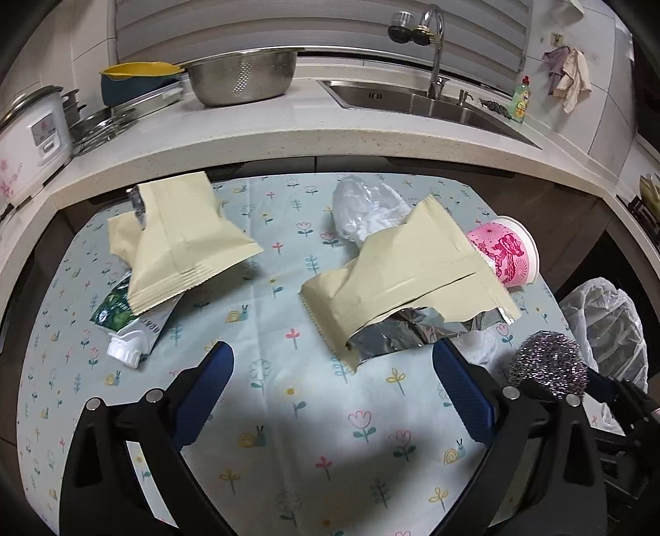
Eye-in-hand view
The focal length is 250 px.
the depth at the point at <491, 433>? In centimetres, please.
5.4

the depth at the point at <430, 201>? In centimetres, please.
17.1

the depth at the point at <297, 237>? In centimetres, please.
25.5

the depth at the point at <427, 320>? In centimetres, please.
13.9

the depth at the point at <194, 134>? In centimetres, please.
29.6

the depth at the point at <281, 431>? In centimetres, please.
13.7

